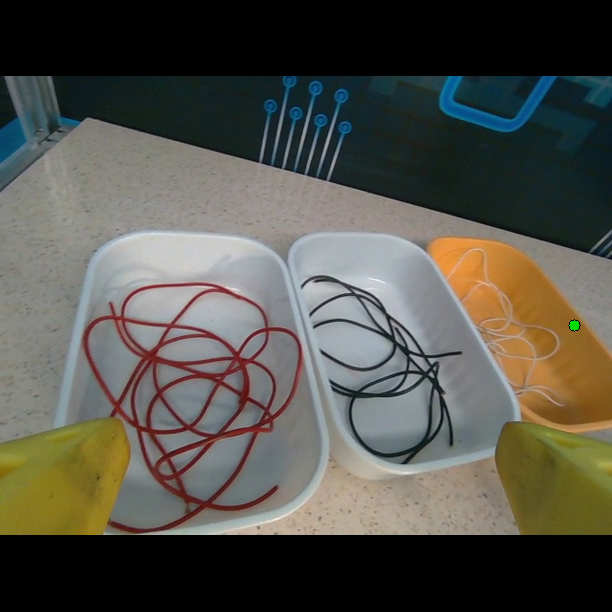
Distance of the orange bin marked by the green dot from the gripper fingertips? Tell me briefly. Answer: About 43.7 cm from the orange bin marked by the green dot.
